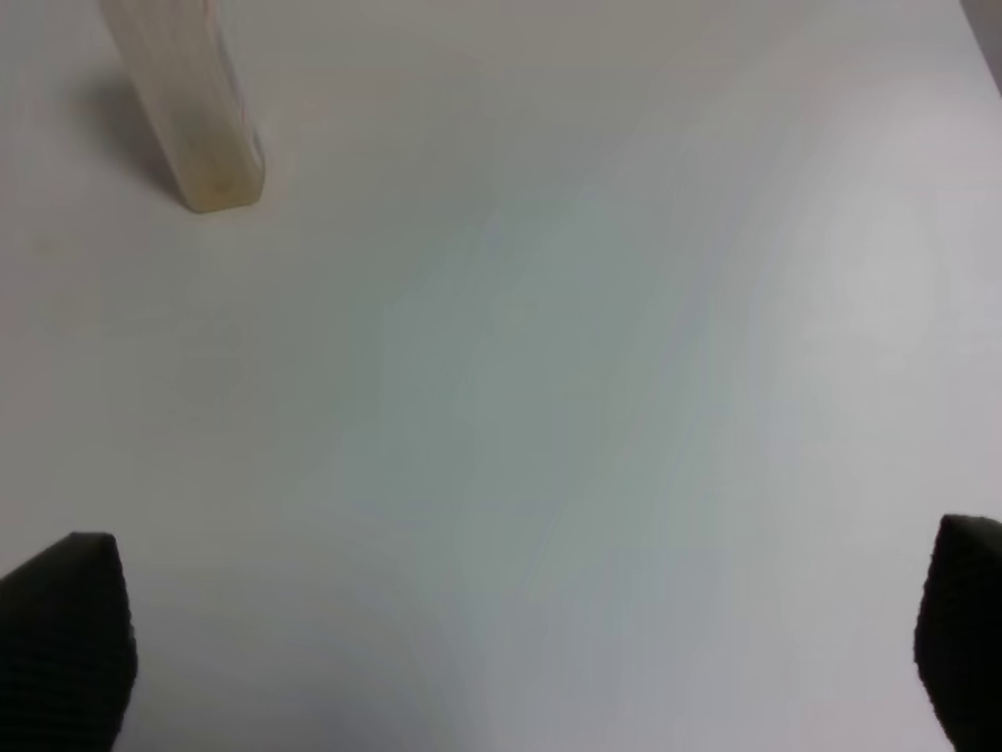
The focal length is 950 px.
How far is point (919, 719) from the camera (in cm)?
34.6
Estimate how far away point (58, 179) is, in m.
0.485
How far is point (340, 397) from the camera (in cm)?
41.7
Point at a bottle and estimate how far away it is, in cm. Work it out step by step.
Pixel: (168, 39)
Endpoints: (145, 111), (235, 83)
Size in pixels = √((235 − 145)² + (111 − 83)²) = 94 px
True size ≈ 4.0 cm
Depth = focal length × true size / size in pixels = 950 × 4.0 / 94 = 40.4 cm
